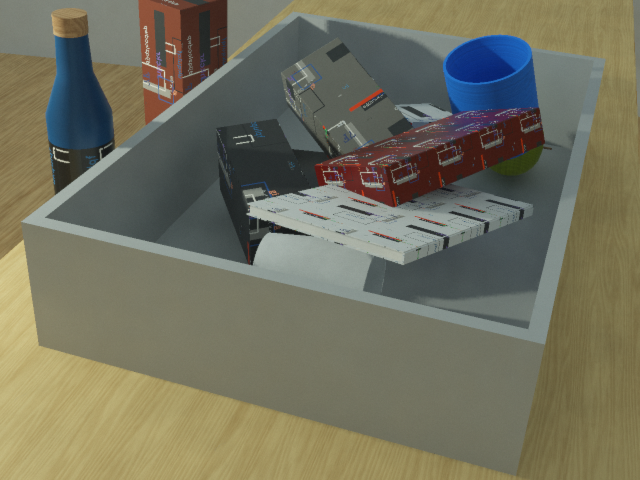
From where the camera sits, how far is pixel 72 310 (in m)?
0.723

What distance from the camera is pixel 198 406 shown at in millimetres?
701

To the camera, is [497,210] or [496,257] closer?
[497,210]

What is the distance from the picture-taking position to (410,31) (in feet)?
3.728

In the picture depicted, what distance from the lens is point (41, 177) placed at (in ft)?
9.522

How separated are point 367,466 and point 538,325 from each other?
0.162 meters

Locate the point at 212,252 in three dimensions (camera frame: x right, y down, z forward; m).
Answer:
(-0.106, 0.012, 0.888)

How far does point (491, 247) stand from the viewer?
0.921 m

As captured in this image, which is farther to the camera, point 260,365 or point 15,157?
point 15,157

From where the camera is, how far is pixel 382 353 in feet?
2.100

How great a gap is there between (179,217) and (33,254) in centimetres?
25.2

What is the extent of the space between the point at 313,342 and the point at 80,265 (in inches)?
7.57

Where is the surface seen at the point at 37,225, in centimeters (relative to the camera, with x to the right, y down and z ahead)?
(-21.6, -1.1, 69.1)

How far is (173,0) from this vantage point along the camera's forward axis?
100.6cm

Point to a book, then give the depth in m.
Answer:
(389,224), 0.698 m

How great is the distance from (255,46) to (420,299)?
39.9 cm

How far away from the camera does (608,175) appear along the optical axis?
108.3 centimetres
